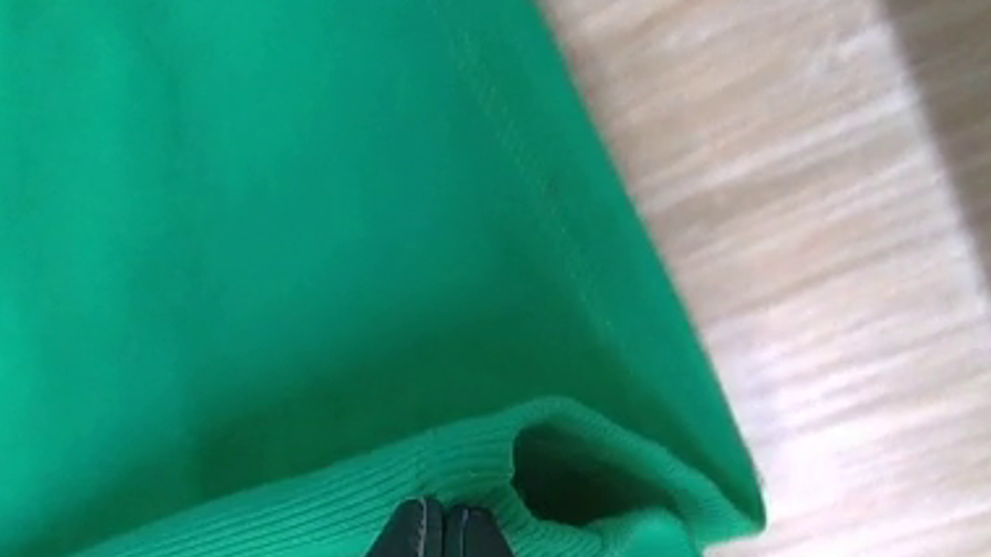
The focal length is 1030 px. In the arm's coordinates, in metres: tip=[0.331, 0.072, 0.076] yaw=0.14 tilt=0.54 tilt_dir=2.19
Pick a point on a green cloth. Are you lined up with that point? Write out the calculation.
Green cloth: at (124, 202)
Where the gripper would land: (487, 452)
Gap right in the picture ≈ -0.084 m
Gap up in the picture ≈ 0.031 m
Picture right, in the arm's axes = (cos(yaw), sin(yaw)) = (cos(0.14), sin(0.14)) = (0.990, 0.140)
Picture up, in the arm's axes = (-sin(yaw), cos(yaw)) = (-0.140, 0.990)
Move = gap right × picture right + gap up × picture up = -0.084 × (0.990, 0.140) + 0.031 × (-0.140, 0.990) = (-0.087, 0.019) m
New position = tip + move = (0.331, 0.072) + (-0.087, 0.019) = (0.244, 0.091) m
Distance to move = √((-0.087)² + 0.019²) = 0.089 m
Lined up (within 0.02 m)? 0.089 ≥ 0.02, so no
